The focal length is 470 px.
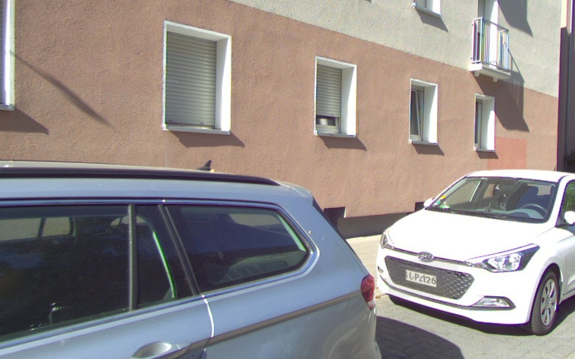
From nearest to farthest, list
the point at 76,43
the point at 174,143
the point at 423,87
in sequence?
the point at 76,43 → the point at 174,143 → the point at 423,87

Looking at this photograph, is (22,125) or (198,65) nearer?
(22,125)

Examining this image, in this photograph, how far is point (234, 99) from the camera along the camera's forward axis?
7025 mm

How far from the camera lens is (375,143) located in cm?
921

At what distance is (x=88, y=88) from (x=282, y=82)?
308cm

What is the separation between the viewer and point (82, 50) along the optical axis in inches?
221

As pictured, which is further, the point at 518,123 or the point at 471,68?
the point at 518,123

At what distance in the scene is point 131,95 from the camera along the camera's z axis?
19.7ft

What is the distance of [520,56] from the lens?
13.3m

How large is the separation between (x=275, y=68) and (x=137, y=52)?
228cm

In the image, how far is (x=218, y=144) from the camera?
22.6 feet

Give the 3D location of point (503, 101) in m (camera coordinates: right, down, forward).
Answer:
(5.92, -2.06, 12.71)

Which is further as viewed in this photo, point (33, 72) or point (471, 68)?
point (471, 68)

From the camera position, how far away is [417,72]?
10.1 metres

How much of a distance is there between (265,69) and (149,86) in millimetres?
1989

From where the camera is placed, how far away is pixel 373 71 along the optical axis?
9105 mm

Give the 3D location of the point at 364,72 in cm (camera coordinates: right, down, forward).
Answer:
(147, -197, 889)

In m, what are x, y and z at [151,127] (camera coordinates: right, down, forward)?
(-1.80, -0.66, 6.20)

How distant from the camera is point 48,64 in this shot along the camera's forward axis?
17.6 ft

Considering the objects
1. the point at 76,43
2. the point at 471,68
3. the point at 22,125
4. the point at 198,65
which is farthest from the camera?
the point at 471,68

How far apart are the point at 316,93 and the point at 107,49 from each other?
11.9 feet

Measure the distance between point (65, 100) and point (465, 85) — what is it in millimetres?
9242

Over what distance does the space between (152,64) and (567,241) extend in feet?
17.1
